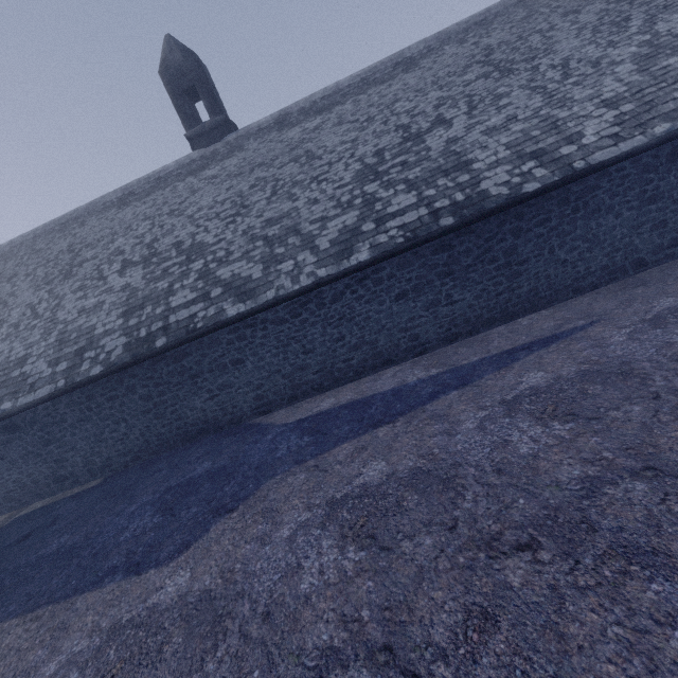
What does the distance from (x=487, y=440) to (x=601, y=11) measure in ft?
45.4

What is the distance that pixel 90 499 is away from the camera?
900cm

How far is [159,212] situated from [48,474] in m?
9.28

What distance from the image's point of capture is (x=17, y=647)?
5.00 meters

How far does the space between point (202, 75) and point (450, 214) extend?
11688mm

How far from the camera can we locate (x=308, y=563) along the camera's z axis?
14.2 ft

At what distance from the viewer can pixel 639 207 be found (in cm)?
805

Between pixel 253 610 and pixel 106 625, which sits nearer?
pixel 253 610

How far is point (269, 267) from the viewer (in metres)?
9.19

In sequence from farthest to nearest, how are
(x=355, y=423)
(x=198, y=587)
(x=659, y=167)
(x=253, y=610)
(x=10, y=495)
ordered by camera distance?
1. (x=10, y=495)
2. (x=659, y=167)
3. (x=355, y=423)
4. (x=198, y=587)
5. (x=253, y=610)

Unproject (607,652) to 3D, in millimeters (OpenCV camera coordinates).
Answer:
(2004, 2336, 2529)

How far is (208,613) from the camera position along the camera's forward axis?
423 centimetres

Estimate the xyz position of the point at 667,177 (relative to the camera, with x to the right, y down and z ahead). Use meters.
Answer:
(7.65, -3.75, 7.88)

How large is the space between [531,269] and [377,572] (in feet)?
25.3

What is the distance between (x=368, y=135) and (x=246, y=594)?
12.1 metres

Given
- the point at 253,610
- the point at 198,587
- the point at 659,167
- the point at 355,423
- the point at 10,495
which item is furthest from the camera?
the point at 10,495

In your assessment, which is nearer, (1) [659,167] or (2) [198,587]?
(2) [198,587]

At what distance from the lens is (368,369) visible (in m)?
9.21

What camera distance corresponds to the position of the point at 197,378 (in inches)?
367

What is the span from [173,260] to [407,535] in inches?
400

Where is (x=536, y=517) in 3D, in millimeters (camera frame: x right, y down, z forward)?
(2158, 1950, 3703)

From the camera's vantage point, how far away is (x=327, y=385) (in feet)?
30.7
